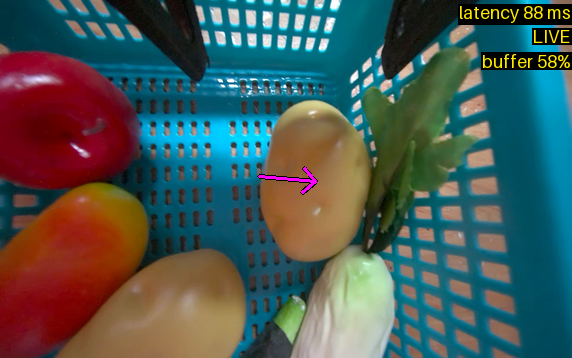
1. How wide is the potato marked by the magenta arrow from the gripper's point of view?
From the image, the width of the potato marked by the magenta arrow is estimated at 2.4 in.
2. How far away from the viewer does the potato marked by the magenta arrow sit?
The potato marked by the magenta arrow appears at a camera distance of 4.1 in.
